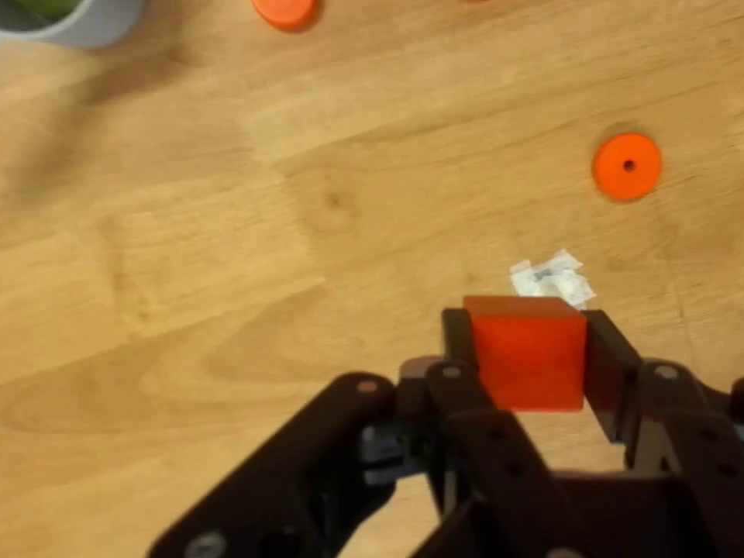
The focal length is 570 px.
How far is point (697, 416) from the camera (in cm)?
10.3
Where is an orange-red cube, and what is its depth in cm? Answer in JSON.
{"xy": [530, 363], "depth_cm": 15.9}
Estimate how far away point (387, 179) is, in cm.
33.7
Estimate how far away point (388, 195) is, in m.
0.339
